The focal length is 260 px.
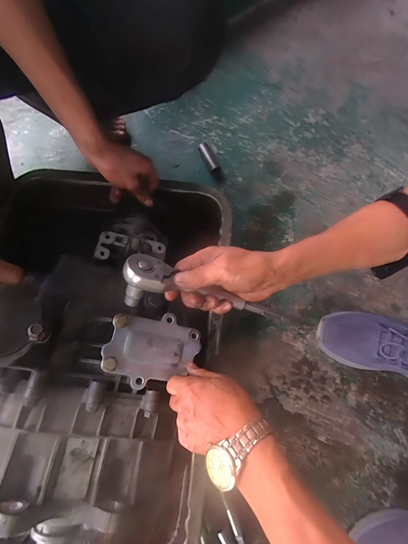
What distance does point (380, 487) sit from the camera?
1.424ft

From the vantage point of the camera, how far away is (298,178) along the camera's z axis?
2.079 ft

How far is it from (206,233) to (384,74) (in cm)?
73.5

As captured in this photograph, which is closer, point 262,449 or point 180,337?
point 262,449

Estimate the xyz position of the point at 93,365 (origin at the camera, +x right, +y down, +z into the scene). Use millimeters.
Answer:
(-140, 118, 330)

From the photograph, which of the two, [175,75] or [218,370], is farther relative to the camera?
[218,370]

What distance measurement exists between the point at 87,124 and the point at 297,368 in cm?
51.9

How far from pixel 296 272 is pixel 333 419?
0.341 m

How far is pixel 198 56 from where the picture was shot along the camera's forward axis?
367mm

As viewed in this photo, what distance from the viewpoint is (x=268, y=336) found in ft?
1.679

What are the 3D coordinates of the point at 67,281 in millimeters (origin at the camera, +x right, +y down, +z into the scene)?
(-190, 14, 365)

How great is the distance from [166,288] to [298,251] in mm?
152

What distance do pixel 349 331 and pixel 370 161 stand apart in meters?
0.450

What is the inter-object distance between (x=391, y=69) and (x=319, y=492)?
106.6 centimetres

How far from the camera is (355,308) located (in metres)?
0.537

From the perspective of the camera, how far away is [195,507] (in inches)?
13.62

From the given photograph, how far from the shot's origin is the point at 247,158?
2.113 feet

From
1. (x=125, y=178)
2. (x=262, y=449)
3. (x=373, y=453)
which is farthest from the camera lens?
(x=373, y=453)

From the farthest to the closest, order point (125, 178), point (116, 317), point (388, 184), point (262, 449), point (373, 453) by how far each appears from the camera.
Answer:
1. point (388, 184)
2. point (373, 453)
3. point (125, 178)
4. point (116, 317)
5. point (262, 449)

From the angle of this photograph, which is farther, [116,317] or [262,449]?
[116,317]

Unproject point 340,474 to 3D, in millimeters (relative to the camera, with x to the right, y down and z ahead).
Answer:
(230, 341, 440)

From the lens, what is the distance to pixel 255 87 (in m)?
0.711

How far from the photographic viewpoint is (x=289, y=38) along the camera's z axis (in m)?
0.773
